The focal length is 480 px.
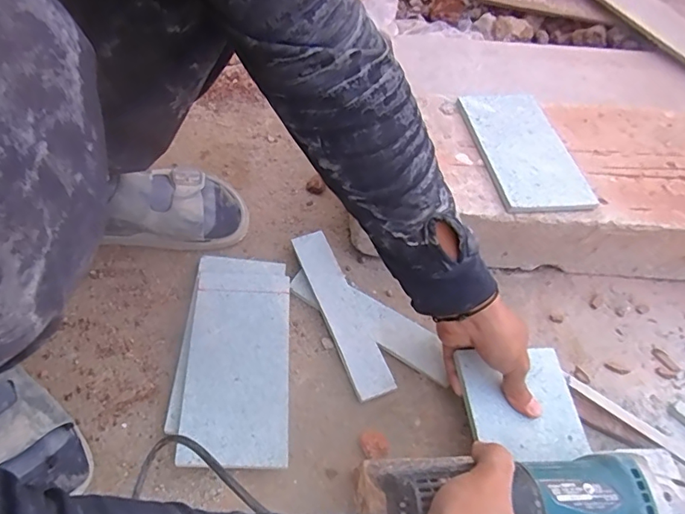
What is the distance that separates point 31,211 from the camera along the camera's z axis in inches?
4.79

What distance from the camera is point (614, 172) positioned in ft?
1.962

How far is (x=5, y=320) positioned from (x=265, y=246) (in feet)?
1.506

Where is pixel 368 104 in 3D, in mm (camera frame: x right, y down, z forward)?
(15, -98, 315)

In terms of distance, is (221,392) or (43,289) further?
(221,392)

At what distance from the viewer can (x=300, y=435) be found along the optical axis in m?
0.466

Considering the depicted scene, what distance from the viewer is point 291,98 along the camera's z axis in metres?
0.316

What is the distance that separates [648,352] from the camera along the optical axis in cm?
58.6

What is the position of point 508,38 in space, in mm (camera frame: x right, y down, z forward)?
(290, -389, 901)

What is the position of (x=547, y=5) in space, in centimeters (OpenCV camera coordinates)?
(37.7, -47.0, 95.3)

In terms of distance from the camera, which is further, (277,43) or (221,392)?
(221,392)

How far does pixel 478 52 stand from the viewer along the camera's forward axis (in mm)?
845

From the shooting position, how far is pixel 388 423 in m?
0.488

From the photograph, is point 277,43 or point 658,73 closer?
point 277,43

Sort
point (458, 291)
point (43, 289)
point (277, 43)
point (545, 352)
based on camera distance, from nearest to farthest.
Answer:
point (43, 289) < point (277, 43) < point (458, 291) < point (545, 352)

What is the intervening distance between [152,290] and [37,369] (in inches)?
5.46

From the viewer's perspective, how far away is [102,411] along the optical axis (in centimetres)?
44.3

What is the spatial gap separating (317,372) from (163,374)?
0.522 ft

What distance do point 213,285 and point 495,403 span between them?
1.000 feet

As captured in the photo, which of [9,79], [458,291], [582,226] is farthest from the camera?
[582,226]

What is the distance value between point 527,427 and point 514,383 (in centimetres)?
4.5

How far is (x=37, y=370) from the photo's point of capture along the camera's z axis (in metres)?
0.452
